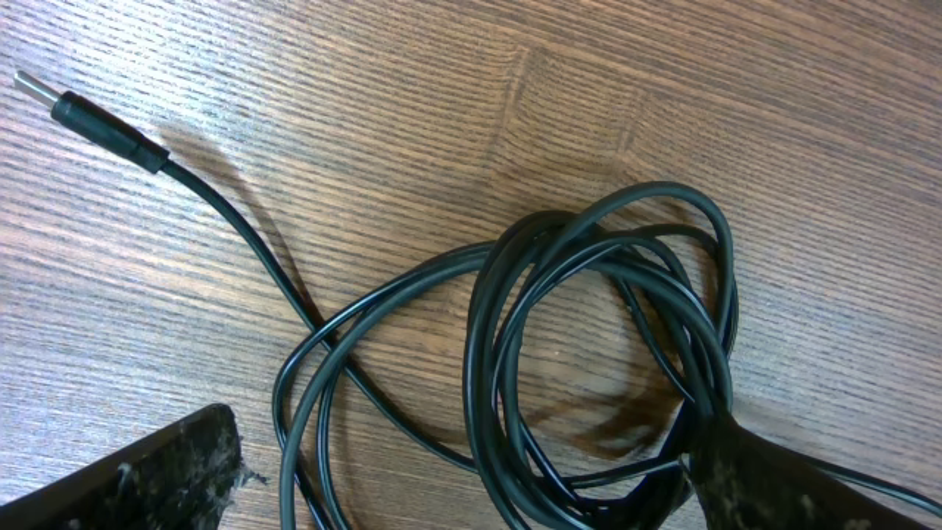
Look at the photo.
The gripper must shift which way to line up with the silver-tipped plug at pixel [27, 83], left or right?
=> Left, I think.
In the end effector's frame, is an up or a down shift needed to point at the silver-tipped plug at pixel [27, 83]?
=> You'd move up.
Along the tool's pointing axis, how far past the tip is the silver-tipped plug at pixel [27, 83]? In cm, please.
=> Roughly 5.5 centimetres.
